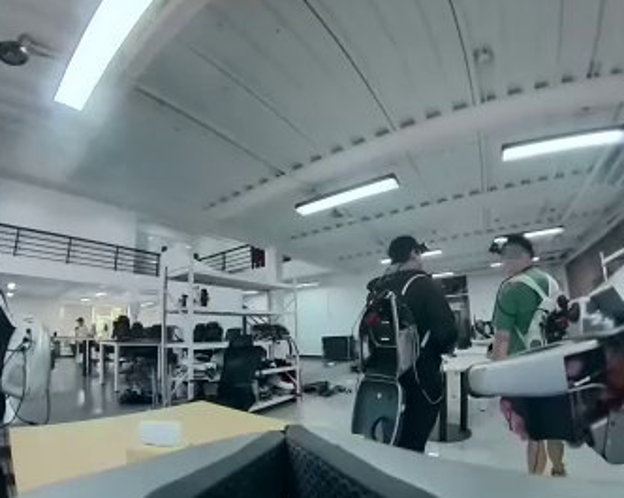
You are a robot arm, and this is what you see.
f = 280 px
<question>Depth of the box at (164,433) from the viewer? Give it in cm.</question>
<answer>61.3</answer>
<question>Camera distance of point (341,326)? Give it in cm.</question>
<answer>591.3</answer>
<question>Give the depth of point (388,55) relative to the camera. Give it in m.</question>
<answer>1.718</answer>
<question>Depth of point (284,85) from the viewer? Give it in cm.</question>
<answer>192.1</answer>
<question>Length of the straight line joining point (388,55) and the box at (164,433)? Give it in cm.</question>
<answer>228.0</answer>
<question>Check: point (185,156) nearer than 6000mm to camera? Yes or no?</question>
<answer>yes</answer>
